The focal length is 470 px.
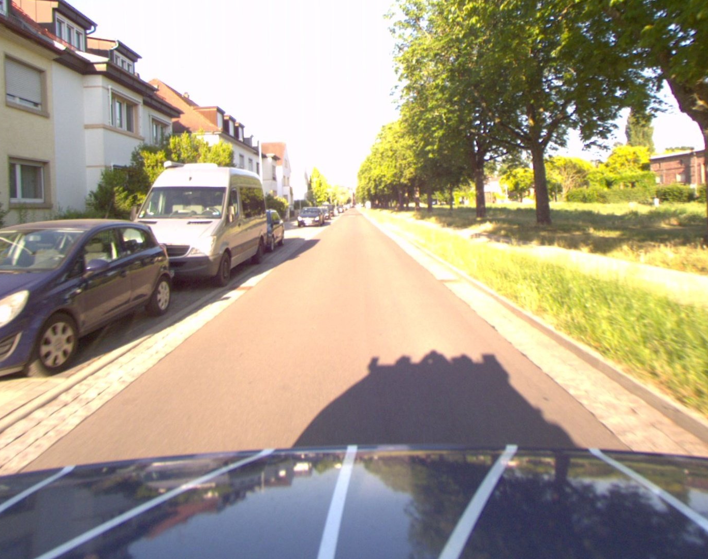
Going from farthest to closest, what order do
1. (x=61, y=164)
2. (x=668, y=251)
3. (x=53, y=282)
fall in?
(x=61, y=164), (x=668, y=251), (x=53, y=282)

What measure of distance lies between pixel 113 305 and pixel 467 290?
5.63 metres

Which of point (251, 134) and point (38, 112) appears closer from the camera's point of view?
point (38, 112)

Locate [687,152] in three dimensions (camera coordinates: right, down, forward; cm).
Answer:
(4589, -1765, 6324)

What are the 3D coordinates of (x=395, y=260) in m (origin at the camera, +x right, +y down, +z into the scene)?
(1.10, -0.56, 12.67)

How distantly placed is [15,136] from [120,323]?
11.7 m

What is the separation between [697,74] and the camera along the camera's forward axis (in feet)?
26.9

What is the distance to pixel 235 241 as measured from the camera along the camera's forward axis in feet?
35.0

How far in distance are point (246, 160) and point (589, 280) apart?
133 feet

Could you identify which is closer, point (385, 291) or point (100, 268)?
point (100, 268)

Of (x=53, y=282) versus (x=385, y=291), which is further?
(x=385, y=291)

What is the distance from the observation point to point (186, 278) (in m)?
8.81

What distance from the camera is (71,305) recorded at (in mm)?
4949

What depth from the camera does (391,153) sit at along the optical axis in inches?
1807

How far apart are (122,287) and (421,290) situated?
15.5ft

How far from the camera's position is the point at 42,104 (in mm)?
14893

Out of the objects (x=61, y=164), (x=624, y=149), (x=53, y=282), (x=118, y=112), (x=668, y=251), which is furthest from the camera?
(x=624, y=149)

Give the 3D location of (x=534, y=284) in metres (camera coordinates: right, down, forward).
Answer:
(2.89, 0.05, 7.68)

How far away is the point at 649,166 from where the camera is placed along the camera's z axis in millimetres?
60363

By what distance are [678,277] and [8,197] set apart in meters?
16.9

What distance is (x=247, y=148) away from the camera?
4379 cm

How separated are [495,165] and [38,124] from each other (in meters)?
28.5

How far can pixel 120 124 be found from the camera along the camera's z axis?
63.2 ft
